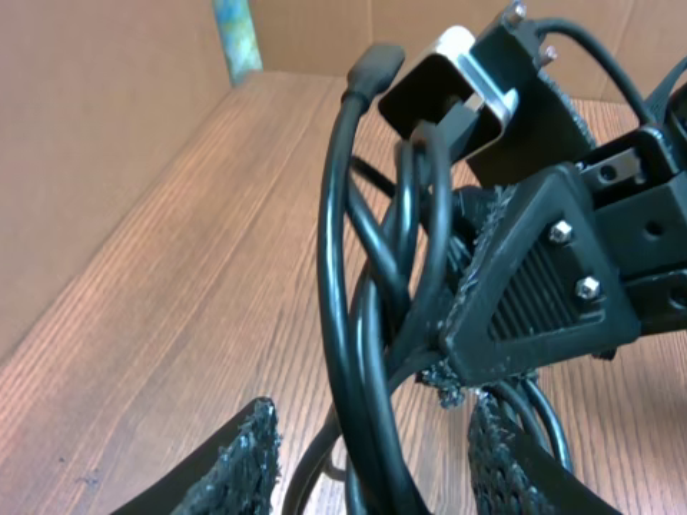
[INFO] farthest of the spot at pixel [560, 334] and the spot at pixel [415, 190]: The spot at pixel [560, 334]
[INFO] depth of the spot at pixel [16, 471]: 42.1 cm
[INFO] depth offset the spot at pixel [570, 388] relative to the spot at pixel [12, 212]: -6.4 cm
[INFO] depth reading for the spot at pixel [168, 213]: 62.8 cm
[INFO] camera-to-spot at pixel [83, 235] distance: 57.2 cm
